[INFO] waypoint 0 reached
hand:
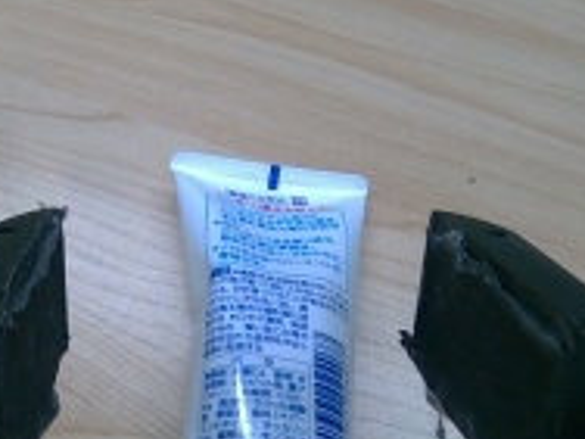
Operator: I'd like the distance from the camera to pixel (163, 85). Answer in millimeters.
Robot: 244 mm
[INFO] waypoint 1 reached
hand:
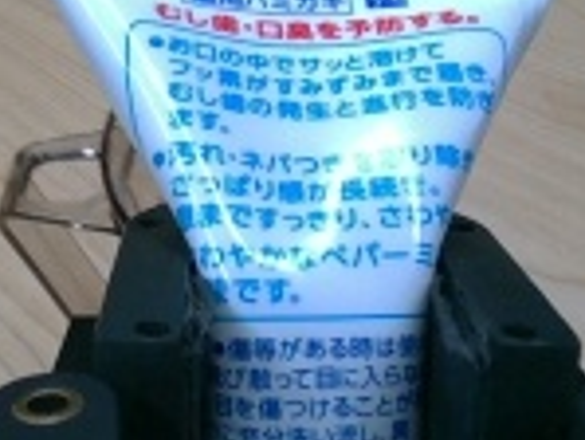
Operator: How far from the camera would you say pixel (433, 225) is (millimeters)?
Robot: 90 mm
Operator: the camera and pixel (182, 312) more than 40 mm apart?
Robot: yes
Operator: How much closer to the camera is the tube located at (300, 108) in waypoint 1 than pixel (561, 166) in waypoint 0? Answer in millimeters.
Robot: 149 mm
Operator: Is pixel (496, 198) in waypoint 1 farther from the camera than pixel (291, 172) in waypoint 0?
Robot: yes
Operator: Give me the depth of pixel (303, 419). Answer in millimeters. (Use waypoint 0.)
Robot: 150 mm
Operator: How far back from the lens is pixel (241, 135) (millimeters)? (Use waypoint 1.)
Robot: 90 mm
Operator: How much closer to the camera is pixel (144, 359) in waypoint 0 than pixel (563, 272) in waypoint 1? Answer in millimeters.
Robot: 86 mm
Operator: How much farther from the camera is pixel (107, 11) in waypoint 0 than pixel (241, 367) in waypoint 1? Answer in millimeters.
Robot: 175 mm
